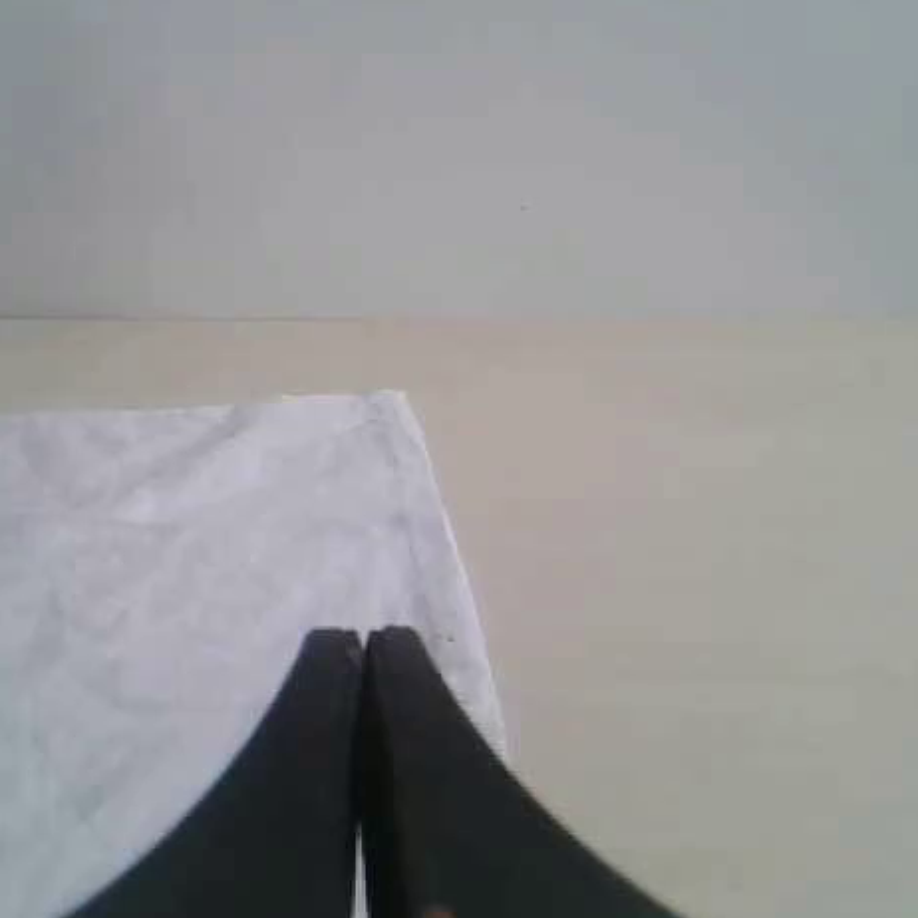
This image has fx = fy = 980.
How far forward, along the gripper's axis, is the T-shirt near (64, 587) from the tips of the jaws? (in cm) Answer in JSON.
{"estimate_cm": 27.5}
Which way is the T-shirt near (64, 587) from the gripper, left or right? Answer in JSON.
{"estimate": "left"}
